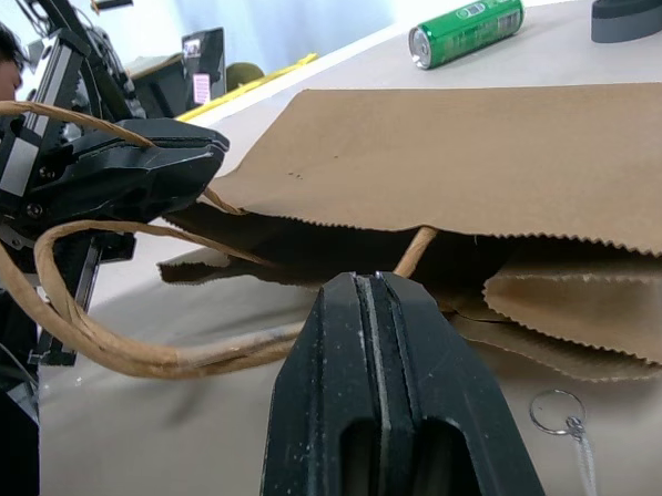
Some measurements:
Which is further into the scene, the point at column 180, row 331 or the point at column 469, row 374?
=> Looks like the point at column 180, row 331.
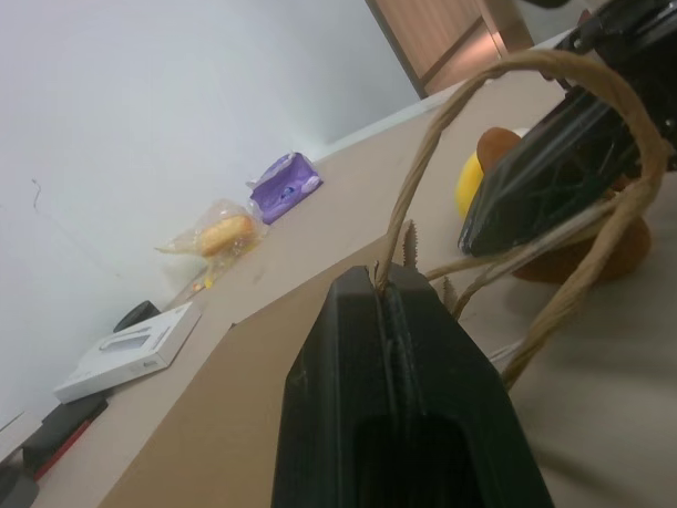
Which is further into the scene, the point at column 578, row 114 or the point at column 296, row 375?
=> Looks like the point at column 578, row 114.
